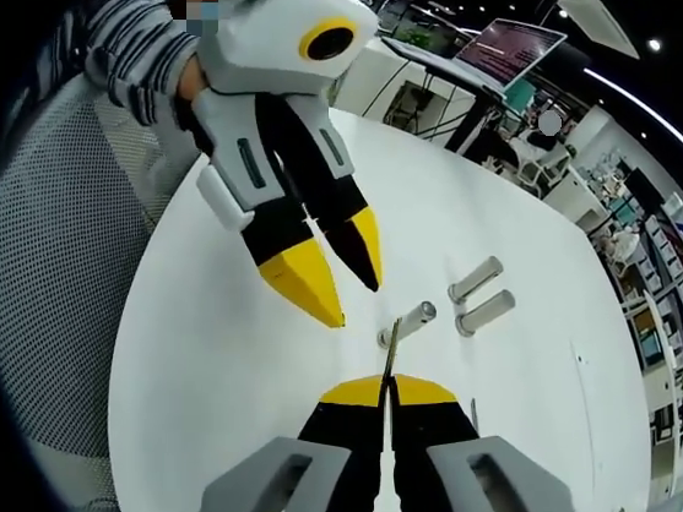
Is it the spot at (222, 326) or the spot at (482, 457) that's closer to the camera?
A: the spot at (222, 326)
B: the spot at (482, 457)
B
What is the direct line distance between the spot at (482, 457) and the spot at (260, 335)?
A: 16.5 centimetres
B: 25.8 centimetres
A
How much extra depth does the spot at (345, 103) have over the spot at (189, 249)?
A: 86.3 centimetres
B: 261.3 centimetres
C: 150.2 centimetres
C
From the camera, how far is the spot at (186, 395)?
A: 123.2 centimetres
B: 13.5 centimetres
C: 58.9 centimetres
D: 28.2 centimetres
B
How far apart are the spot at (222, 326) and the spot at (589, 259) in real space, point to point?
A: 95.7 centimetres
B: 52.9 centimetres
A
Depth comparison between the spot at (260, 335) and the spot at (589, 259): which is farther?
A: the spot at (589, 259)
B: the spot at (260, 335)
A
